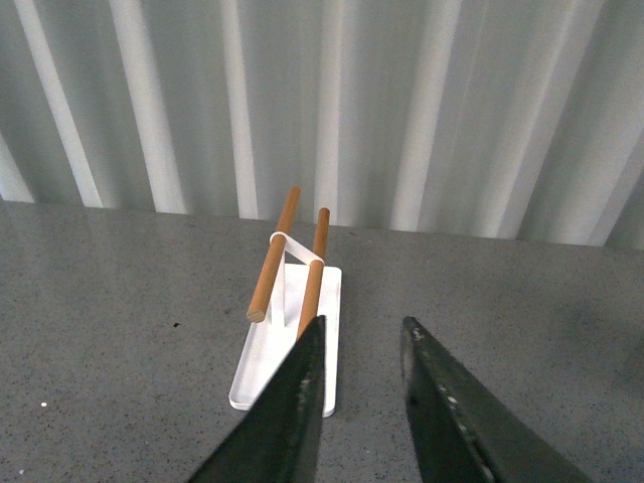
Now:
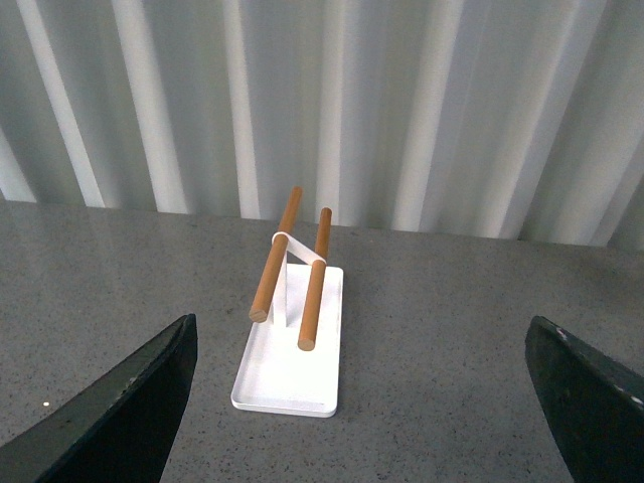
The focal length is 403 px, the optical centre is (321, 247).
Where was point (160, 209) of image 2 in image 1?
[158, 209]
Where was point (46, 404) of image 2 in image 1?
[44, 404]
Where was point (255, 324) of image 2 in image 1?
[253, 324]
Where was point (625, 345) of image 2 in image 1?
[623, 344]
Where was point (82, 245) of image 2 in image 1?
[80, 245]
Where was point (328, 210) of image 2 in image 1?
[326, 210]
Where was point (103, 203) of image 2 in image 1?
[101, 204]
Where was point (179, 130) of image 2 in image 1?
[177, 130]
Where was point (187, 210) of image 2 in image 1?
[185, 210]
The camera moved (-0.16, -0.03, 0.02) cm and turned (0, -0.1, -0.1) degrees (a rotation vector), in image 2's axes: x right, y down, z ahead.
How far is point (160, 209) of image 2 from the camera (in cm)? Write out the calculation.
In image 1: (158, 209)
Lens distortion: small
Without the rotation = (158, 209) rotated by (0, 0.1, 0.1) degrees = (159, 209)
Disparity in x = 159 - 160 = -1 px, too small to triangulate
Depth by eye ≈ 74.2 cm
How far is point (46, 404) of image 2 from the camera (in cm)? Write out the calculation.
In image 1: (44, 404)
Lens distortion: small
Without the rotation = (44, 404) rotated by (0, 0.1, 0.1) degrees = (45, 403)
Disparity in x = 45 - 46 = -1 px, too small to triangulate
Depth by eye ≈ 39.0 cm
